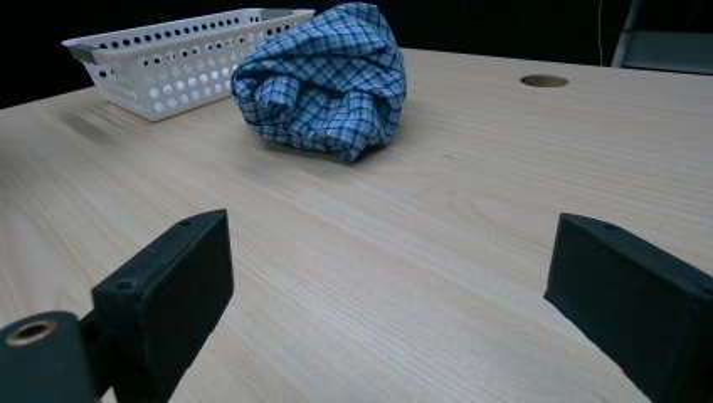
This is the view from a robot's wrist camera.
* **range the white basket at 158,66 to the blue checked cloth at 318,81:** 7.6 in
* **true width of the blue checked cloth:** 5.2 in
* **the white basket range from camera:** 14.4 in
